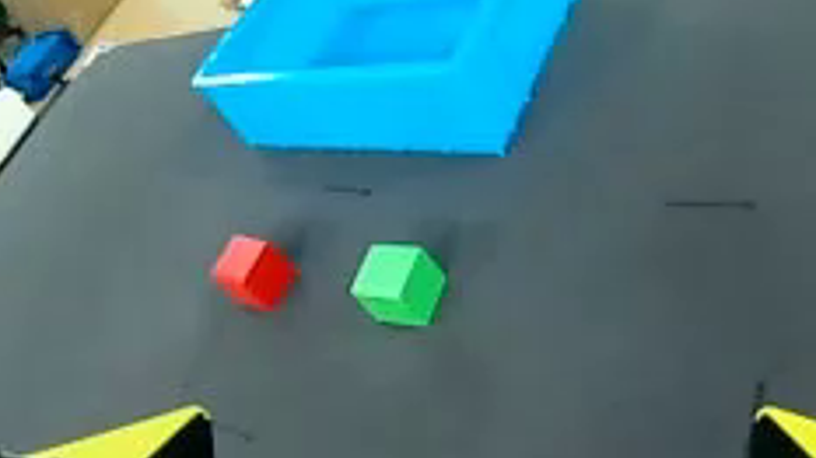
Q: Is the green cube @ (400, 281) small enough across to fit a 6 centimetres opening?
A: Yes
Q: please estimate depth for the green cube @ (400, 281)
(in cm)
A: 34.5
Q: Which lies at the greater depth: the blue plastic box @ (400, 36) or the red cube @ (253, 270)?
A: blue plastic box
